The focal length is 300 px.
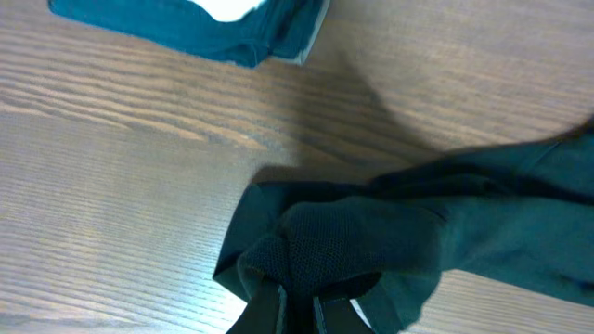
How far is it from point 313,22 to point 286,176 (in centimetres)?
14.6

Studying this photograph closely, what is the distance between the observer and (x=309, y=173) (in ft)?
0.97

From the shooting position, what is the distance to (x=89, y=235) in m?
0.29

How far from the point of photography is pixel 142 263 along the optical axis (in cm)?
28.7

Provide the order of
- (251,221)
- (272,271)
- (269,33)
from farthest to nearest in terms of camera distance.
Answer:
(251,221)
(269,33)
(272,271)

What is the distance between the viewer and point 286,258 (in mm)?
89

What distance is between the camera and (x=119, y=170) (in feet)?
0.96

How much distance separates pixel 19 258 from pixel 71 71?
0.19m

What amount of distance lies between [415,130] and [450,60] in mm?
81

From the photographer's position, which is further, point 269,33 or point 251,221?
point 251,221

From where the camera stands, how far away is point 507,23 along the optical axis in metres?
0.31

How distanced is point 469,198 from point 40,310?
1.359ft

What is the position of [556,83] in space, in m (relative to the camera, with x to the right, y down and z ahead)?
(0.262, -0.086, 0.304)

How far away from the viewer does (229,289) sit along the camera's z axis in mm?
279

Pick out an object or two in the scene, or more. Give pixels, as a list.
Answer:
- black garment (372, 242)

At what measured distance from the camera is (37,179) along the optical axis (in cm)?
29.0

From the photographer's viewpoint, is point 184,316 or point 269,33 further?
point 184,316

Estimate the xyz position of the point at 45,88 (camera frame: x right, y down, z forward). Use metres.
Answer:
(-0.252, -0.078, 0.296)
